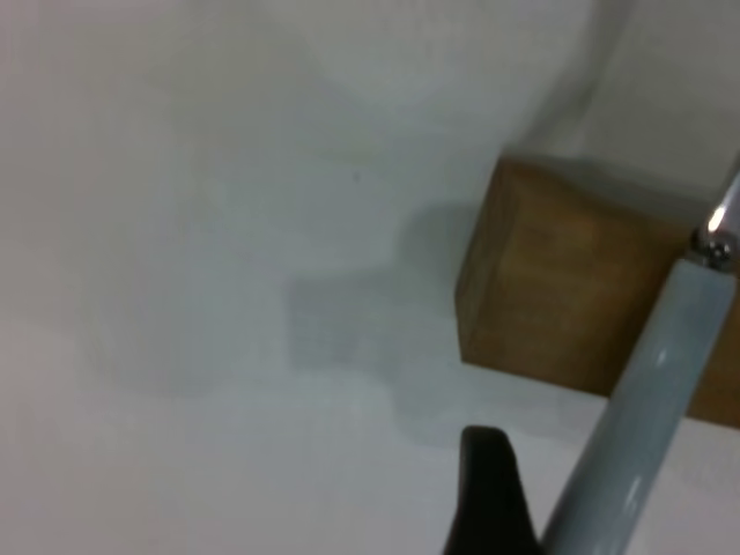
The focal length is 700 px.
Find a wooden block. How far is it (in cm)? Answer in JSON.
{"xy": [567, 266], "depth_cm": 12.4}
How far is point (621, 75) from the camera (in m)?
0.14
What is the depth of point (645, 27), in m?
0.13
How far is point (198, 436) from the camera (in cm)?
17.9
